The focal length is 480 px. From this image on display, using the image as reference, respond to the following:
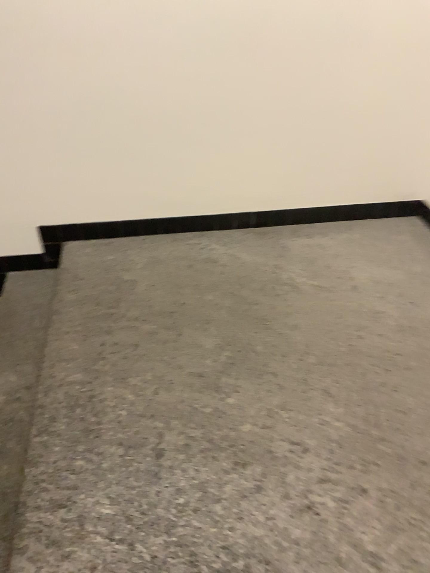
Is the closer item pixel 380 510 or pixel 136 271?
pixel 380 510

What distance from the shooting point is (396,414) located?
1.59 metres

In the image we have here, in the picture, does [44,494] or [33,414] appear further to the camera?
[33,414]

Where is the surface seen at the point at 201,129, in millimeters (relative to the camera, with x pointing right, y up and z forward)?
(-57, 690, 2188)

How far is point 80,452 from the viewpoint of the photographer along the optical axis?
146 centimetres

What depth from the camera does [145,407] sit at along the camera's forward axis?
62.6 inches

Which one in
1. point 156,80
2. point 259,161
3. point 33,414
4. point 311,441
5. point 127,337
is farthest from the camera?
point 259,161

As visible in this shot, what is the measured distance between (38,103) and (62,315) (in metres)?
0.89

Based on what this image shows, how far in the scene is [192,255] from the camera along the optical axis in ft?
7.56

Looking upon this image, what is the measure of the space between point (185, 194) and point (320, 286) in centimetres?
81

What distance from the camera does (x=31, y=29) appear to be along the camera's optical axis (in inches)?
71.9

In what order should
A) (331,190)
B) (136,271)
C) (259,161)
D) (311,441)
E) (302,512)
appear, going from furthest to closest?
(331,190) → (259,161) → (136,271) → (311,441) → (302,512)

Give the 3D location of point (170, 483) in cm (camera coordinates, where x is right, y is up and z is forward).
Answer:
(-13, -59, 139)

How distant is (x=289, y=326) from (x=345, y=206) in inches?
38.7

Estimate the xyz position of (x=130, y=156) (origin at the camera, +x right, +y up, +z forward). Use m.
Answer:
(-0.39, 0.57, 2.20)

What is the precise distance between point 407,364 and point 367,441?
1.31 ft

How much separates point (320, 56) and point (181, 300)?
4.00ft

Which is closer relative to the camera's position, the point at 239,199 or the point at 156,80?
the point at 156,80

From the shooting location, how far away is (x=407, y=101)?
2.27m

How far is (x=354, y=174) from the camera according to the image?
2.48 m

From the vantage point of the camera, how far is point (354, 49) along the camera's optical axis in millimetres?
2086

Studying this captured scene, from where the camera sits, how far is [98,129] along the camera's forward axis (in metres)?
2.10

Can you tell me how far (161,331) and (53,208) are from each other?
884 mm
